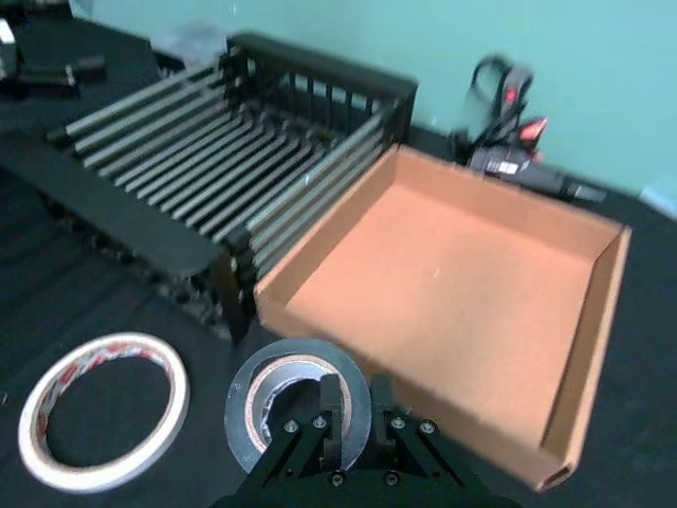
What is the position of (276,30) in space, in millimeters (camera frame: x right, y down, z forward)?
(-81, -288, 517)

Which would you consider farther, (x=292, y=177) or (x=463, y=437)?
(x=292, y=177)

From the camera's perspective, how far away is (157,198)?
36.9cm

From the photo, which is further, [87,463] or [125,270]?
[125,270]

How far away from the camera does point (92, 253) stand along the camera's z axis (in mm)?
342

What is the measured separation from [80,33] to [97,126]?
467mm

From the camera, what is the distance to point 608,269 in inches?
11.66

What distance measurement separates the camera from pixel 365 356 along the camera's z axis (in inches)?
9.64

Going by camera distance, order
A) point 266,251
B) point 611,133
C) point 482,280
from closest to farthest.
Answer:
point 266,251, point 482,280, point 611,133

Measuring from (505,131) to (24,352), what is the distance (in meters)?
0.419

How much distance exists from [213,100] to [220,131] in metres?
0.034

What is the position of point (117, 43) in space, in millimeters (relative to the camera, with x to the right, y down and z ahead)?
(-350, -339, 646)

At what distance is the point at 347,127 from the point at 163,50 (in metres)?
0.284

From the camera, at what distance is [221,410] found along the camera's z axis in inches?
10.01

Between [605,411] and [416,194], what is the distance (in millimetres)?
231

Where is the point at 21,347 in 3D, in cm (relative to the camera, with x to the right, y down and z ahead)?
(-21.8, 5.9, 28.1)

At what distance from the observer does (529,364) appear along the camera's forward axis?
0.278 metres

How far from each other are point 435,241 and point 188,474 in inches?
9.74

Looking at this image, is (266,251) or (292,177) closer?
(266,251)

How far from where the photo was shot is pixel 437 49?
1.376 ft

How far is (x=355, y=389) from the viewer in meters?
0.180

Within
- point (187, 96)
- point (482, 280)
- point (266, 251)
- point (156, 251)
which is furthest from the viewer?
point (187, 96)

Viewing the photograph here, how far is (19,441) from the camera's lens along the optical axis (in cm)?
22.9
